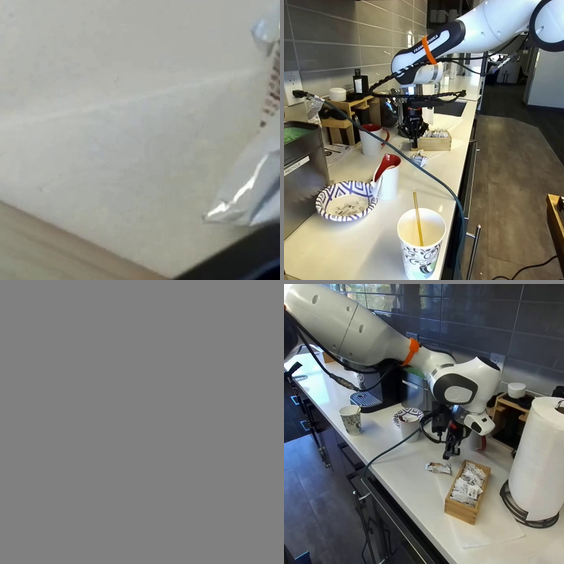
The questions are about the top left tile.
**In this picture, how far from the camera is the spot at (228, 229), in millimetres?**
The depth is 217 millimetres.

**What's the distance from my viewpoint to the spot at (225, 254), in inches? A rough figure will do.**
About 5 inches.

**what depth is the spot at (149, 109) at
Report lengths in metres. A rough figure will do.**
That's 0.22 metres.

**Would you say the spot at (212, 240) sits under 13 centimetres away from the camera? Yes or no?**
no

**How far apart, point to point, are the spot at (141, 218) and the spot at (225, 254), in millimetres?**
Best guess: 109 millimetres.

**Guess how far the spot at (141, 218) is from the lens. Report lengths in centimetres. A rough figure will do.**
That's 22 centimetres.

